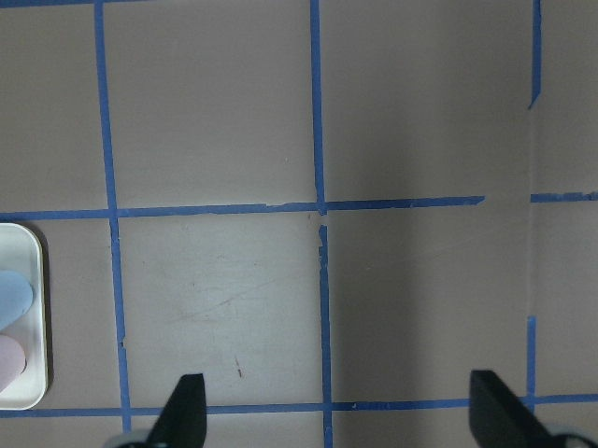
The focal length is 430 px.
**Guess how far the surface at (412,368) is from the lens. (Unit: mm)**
512mm

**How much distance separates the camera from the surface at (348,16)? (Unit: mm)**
476mm

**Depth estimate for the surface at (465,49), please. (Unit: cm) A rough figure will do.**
48cm

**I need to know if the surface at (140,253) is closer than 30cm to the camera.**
No

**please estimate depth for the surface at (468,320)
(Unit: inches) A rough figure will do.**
20in

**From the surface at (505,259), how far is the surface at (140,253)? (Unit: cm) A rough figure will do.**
42cm

